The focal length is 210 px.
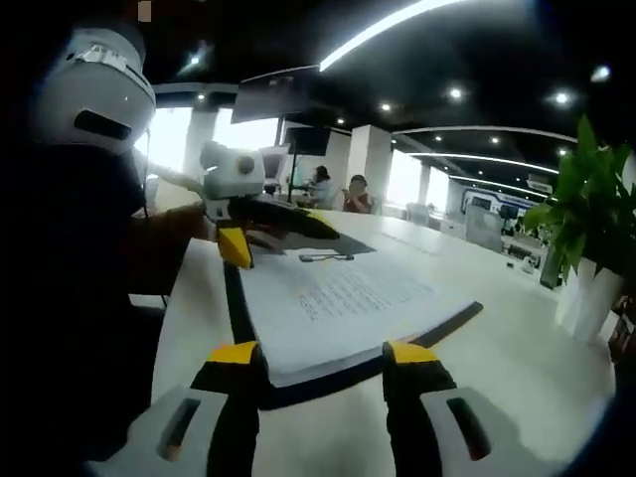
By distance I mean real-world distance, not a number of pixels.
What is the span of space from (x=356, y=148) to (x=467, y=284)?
16.215ft

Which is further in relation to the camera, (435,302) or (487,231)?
(487,231)

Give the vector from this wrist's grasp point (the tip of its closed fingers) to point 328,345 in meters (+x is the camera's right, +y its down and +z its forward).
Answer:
(-0.006, 0.021, 0.020)

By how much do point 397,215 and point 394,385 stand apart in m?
3.626

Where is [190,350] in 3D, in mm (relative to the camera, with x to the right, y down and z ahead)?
(-97, 77, 117)

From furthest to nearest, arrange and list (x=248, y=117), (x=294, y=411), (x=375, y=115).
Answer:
(x=375, y=115) → (x=248, y=117) → (x=294, y=411)

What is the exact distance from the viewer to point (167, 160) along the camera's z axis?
10.916 ft

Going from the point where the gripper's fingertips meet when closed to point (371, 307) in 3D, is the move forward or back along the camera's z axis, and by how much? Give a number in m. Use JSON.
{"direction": "forward", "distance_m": 0.084}

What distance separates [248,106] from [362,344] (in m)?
1.387

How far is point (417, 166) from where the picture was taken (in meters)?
5.586

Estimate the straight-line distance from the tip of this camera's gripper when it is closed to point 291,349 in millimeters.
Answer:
39

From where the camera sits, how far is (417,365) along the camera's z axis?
72 millimetres

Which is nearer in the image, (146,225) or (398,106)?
(146,225)

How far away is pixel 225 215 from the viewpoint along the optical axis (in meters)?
0.203

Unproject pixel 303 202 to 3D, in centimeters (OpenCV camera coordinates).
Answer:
(-22.3, -53.8, 253.8)

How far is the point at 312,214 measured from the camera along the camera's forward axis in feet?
0.853

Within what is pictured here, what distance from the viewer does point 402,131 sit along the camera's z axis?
4.234 meters

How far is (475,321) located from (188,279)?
0.360 metres

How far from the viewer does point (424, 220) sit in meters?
2.928

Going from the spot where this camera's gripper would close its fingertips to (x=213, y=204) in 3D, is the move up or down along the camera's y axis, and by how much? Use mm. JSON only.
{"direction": "up", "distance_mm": 105}

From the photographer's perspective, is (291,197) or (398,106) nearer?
(291,197)

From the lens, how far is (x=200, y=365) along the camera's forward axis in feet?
0.353

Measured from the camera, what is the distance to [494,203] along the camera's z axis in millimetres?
4288

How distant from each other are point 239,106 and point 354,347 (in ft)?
4.779

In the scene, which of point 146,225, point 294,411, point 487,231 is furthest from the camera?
point 487,231

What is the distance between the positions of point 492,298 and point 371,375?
0.293 m

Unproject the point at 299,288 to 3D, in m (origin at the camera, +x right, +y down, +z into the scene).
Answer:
(-0.025, 0.048, 0.230)
